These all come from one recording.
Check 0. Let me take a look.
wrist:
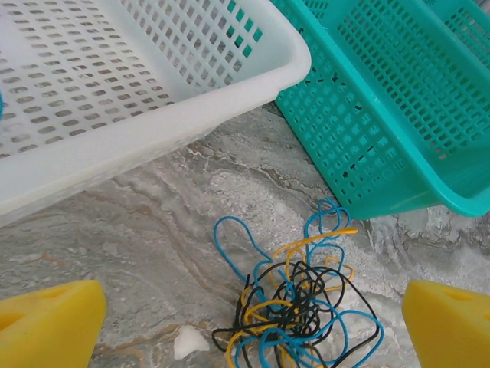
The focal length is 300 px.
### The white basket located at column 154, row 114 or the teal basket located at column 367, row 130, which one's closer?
The white basket

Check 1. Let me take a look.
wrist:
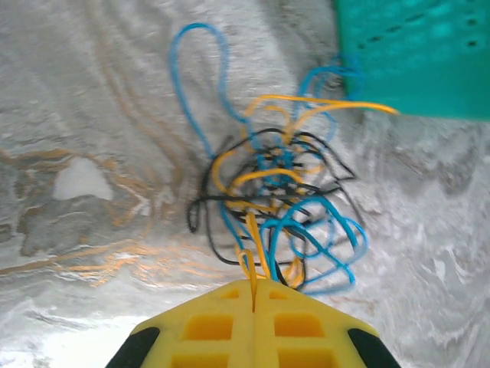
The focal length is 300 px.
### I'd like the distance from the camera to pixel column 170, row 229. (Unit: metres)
0.146 metres

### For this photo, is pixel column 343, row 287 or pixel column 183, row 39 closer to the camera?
Pixel column 183, row 39

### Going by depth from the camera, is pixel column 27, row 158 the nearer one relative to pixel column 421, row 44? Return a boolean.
True

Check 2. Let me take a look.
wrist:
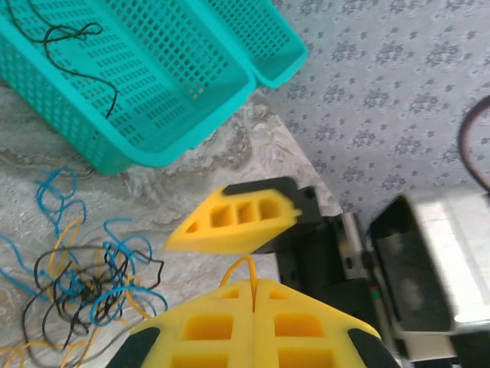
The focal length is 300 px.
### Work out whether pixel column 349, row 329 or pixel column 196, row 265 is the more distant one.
Pixel column 196, row 265

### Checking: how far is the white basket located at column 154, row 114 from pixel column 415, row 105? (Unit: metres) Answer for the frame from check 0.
0.393 metres

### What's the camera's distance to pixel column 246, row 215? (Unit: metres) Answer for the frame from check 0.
0.244 metres

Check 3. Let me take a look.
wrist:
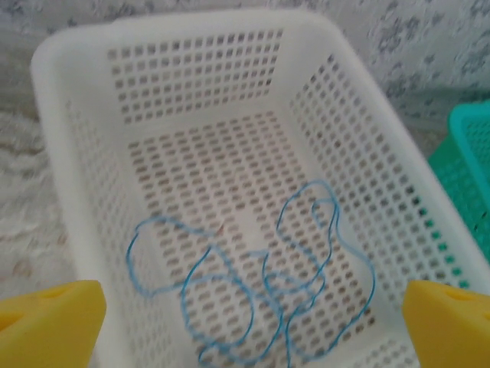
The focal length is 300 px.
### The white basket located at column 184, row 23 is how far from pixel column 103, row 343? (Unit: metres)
0.235 metres

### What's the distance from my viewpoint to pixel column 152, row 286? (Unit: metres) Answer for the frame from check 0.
0.189 metres

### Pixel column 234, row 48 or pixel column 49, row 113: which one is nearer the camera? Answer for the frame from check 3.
Pixel column 49, row 113

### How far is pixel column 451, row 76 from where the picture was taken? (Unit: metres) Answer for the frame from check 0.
0.367 metres

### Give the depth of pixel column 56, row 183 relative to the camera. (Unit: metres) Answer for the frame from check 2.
0.295 metres

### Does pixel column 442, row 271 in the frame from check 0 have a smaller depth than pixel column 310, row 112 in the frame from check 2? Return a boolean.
True

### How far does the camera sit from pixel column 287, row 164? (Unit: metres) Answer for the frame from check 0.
0.292 metres

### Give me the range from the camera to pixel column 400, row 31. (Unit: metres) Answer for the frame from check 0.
0.402 metres

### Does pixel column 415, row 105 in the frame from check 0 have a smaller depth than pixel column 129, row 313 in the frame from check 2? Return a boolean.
False

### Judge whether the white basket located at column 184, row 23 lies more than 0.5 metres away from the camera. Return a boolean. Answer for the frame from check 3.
False

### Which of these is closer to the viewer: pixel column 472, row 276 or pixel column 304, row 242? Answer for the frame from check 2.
Pixel column 472, row 276

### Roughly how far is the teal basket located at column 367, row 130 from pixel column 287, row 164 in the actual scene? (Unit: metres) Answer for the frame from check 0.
0.087 metres

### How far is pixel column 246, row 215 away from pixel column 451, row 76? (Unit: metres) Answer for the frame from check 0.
0.323 metres

